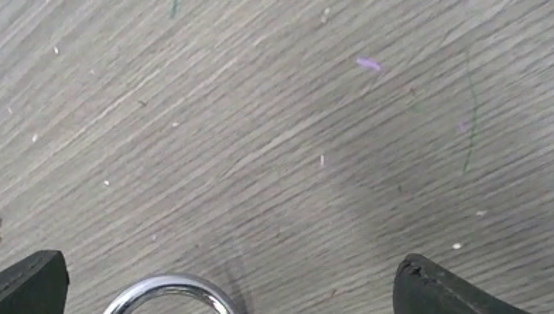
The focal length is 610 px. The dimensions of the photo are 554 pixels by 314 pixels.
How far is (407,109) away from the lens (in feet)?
0.623

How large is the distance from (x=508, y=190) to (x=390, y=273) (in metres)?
0.042

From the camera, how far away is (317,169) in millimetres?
205

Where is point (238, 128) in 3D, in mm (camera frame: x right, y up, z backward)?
(-14, 10, -222)

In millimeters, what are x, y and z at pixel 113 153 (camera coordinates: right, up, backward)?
(-69, 1, -255)

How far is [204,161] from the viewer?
0.229 metres

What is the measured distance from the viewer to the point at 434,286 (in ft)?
0.399

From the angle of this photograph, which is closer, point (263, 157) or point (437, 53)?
point (437, 53)

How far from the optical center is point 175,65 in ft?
0.785

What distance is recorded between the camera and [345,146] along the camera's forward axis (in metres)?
0.200

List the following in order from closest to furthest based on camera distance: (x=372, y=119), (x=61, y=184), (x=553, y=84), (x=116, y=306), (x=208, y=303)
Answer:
(x=553, y=84)
(x=372, y=119)
(x=208, y=303)
(x=116, y=306)
(x=61, y=184)

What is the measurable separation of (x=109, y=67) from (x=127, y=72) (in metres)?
0.012

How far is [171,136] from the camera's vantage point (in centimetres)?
23.9

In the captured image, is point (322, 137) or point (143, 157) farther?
point (143, 157)

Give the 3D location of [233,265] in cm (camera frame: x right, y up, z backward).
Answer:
(-1.6, -3.9, -22.0)

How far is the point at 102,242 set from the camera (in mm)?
256

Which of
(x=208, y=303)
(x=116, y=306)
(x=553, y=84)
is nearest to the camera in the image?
(x=553, y=84)

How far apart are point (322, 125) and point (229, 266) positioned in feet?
0.203

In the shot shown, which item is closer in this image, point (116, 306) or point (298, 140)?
point (298, 140)

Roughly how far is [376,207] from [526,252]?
1.77 inches

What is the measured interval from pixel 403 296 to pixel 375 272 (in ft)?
0.162

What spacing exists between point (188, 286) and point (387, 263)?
75 millimetres

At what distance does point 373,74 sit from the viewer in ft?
0.645
